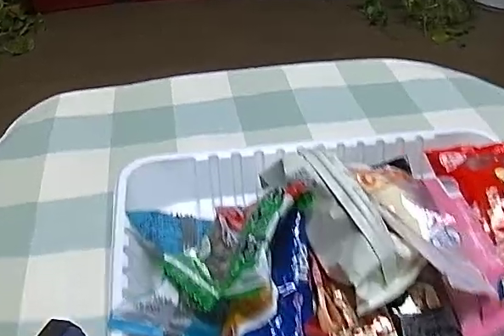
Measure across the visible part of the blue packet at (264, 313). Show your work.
Actual span ≈ 3.8 cm
Edges: (231, 307), (307, 321)
Apparent span = √((307 − 231)² + (321 − 307)²) = 77 px
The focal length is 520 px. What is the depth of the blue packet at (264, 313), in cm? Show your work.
Distance from the camera = focal length × actual span / apparent span = 520 × 3.8 / 77 = 25.7 cm
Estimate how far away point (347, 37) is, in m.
1.65
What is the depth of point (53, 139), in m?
0.41
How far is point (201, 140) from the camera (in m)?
0.42
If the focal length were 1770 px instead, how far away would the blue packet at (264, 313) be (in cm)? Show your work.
Distance from the camera = focal length × actual span / apparent span = 1770 × 3.8 / 77 = 87.4 cm
